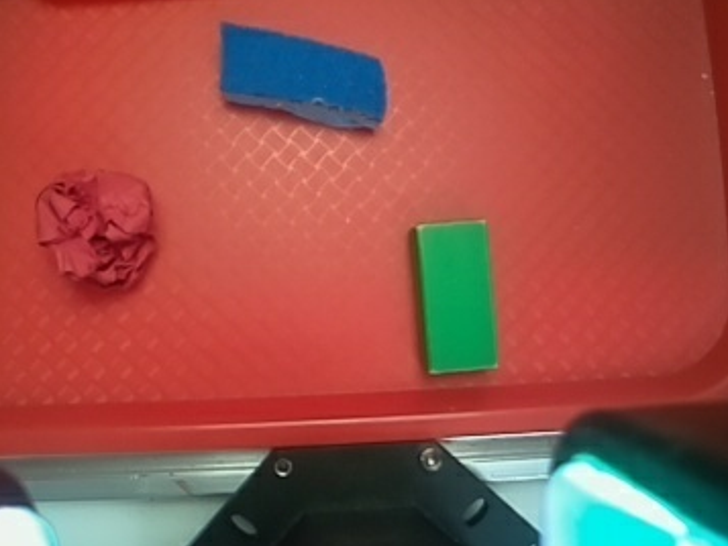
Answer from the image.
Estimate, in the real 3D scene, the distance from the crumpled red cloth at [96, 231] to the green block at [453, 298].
14.0 centimeters
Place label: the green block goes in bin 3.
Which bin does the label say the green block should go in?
Bin 3
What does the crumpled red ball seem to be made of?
Crumpled paper
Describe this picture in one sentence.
A red tray holds a blue sponge-like piece, a green block and a crumpled red ball, with dark gripper parts visible along the bottom edge.
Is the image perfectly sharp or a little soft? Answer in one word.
Soft
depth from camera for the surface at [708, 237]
28.6 centimeters
